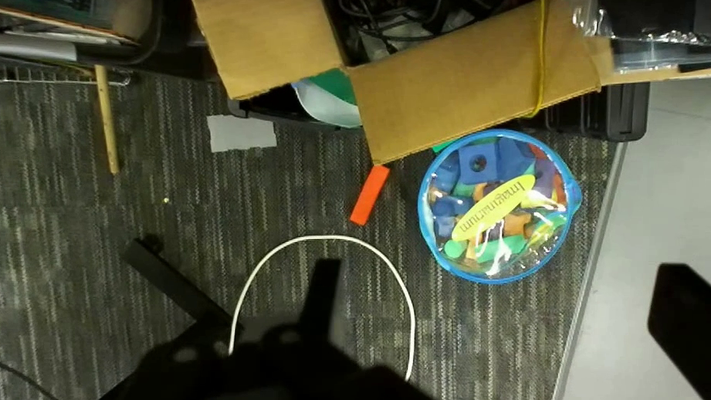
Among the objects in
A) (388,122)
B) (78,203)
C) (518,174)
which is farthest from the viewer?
(78,203)

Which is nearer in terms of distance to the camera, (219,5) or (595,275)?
(219,5)

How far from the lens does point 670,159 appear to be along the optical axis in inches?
52.92

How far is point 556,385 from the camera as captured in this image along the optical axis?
57.90 inches

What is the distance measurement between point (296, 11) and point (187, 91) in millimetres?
995

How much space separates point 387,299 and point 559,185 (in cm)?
59.2

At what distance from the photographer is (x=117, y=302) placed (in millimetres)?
1572

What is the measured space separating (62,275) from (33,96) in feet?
1.558

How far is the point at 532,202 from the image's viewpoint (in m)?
1.125

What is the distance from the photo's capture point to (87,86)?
4.921 feet

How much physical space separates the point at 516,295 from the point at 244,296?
0.716 m

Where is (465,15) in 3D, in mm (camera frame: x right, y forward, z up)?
(105, 539, 176)

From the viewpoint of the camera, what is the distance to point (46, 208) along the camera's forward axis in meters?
1.570

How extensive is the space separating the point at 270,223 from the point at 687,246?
1.061m

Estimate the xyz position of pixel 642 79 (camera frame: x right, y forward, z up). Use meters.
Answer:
(0.281, 0.540, 0.119)

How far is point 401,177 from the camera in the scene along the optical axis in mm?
1455

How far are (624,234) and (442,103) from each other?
42.74 inches

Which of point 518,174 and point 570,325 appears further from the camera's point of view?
point 570,325

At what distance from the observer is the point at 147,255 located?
149.5cm

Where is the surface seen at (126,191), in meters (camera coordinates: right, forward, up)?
(-0.593, 1.528, 0.022)

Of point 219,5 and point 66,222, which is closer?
point 219,5

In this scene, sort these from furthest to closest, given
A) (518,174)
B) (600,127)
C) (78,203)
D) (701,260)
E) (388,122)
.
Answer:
(78,203) > (701,260) > (518,174) > (600,127) > (388,122)

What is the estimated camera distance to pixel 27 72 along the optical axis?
59.90 inches
